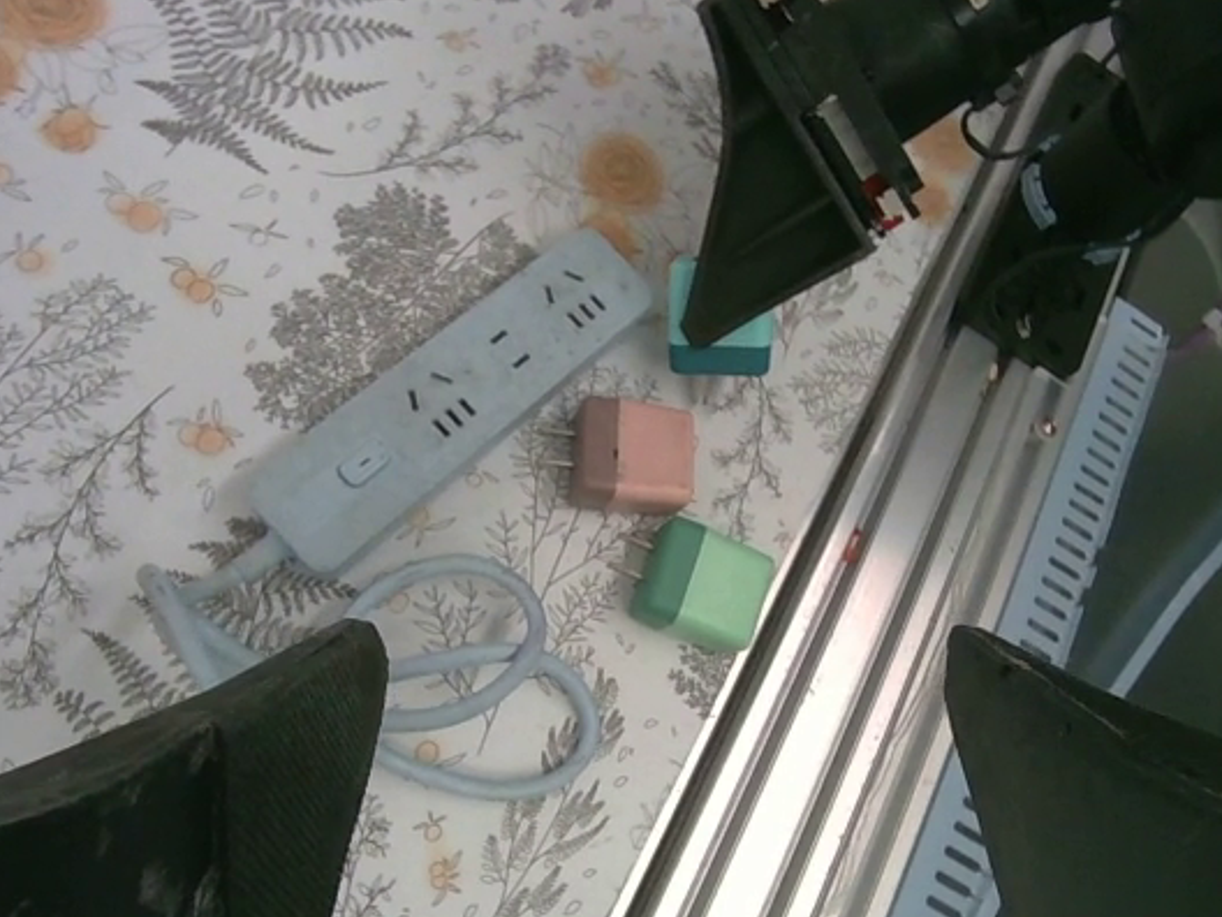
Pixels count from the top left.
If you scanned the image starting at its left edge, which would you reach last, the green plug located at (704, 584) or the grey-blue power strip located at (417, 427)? The green plug
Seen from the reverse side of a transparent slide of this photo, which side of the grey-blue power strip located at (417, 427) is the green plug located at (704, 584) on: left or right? Left
